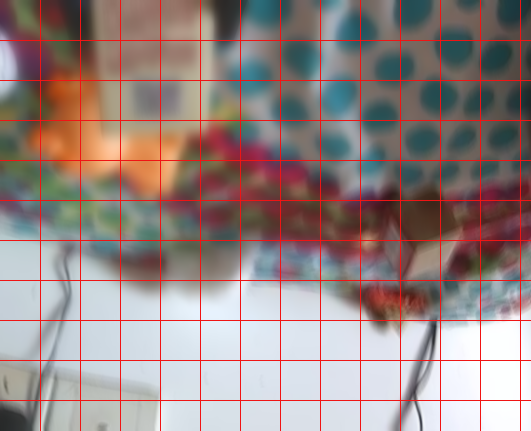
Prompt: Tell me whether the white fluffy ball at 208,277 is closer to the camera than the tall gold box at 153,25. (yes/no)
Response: No

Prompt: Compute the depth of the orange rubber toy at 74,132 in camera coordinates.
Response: In camera coordinates, the orange rubber toy at 74,132 has a depth of 220 mm.

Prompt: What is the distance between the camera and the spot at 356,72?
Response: The distance from the camera to the spot at 356,72 comes out to 247 mm.

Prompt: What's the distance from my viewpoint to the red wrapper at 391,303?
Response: From the lens, the red wrapper at 391,303 is about 468 mm away.

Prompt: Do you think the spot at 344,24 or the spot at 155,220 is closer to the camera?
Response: Of the spot at 344,24 and the spot at 155,220, nearest the camera position is the spot at 344,24.

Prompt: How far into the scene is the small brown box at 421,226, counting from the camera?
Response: The picture puts the small brown box at 421,226 at a depth of 317 mm.

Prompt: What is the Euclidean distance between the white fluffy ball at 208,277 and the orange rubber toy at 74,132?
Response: The vector from the white fluffy ball at 208,277 to the orange rubber toy at 74,132 has a length of 184 mm.

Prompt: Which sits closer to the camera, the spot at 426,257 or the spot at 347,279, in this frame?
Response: Out of the spot at 426,257 and the spot at 347,279, closest to the camera is the spot at 426,257.

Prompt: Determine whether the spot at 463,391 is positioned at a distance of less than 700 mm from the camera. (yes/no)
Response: Yes

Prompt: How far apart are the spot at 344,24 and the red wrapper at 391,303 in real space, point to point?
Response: The distance of the spot at 344,24 from the red wrapper at 391,303 is about 321 mm.

